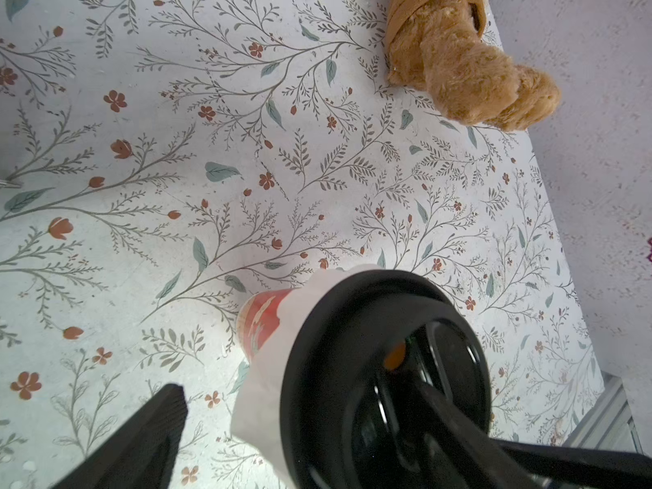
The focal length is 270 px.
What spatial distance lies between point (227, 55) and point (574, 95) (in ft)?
1.83

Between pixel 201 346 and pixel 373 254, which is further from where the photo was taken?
pixel 373 254

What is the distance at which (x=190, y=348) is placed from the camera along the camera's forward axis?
0.22 meters

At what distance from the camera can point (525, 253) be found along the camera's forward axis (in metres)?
0.43

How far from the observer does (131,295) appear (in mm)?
203

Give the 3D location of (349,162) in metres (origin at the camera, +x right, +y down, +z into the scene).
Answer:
(0.024, -0.085, 0.304)

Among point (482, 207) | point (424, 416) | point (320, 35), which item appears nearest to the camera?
point (424, 416)

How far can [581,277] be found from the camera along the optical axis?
536 mm

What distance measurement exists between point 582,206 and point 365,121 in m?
0.45

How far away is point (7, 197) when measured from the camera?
174 mm

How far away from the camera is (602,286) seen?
0.53m

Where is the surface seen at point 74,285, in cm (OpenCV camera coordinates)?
(-18.7, 2.9, 18.7)

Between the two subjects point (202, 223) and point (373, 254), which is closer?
point (202, 223)

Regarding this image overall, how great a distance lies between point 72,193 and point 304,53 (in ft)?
0.82

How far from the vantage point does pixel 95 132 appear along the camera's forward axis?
20.0 centimetres

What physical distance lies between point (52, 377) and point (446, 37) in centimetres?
43.6

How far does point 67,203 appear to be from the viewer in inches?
7.43
